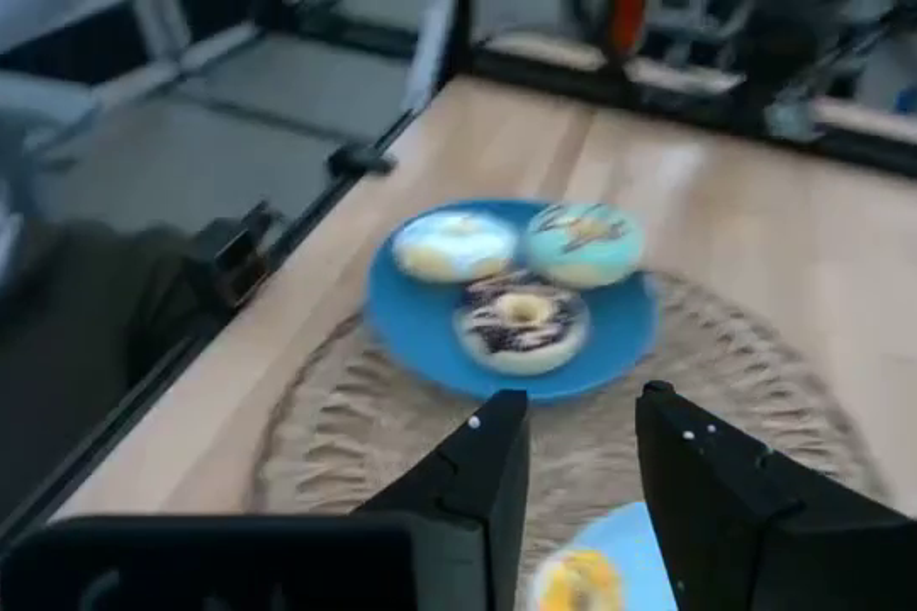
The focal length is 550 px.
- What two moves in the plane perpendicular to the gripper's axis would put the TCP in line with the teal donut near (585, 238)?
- Right 1.0in, then down 1.1in.
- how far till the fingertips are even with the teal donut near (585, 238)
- 10.5in.
